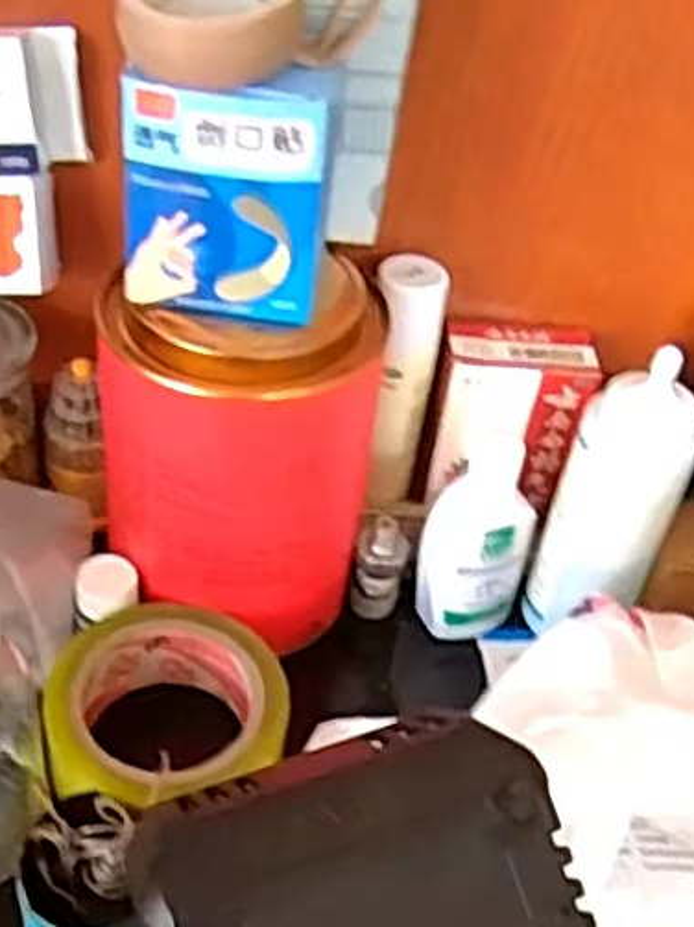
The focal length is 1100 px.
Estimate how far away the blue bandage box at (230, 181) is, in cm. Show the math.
Endpoints: (296, 66), (296, 328)
Physical size ≈ 10.0 cm
Size in the image = 328 − 66 = 262 px
Depth = focal length × physical size ÷ size in the image = 1100 × 10.0 ÷ 262 = 42.0 cm
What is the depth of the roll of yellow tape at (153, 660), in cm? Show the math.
Endpoints: (40, 705), (291, 705)
Physical size ≈ 11.1 cm
Size in the image = 291 − 40 = 251 px
Depth = focal length × physical size ÷ size in the image = 1100 × 11.1 ÷ 251 = 48.6 cm
